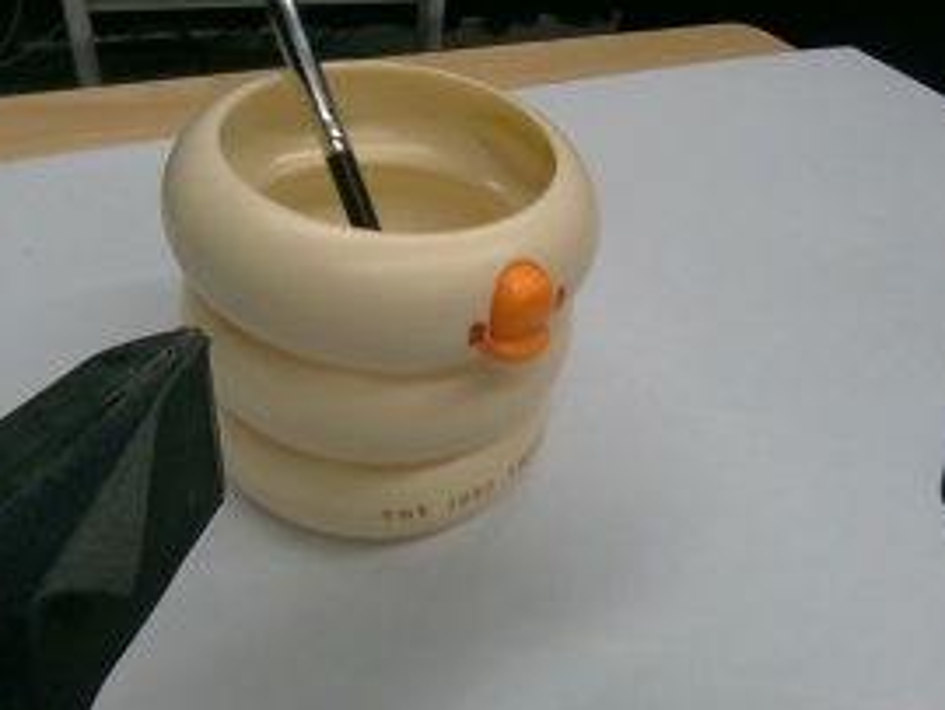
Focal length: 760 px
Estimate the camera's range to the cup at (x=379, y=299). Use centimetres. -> 14.9
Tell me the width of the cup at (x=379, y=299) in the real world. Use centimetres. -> 9.8
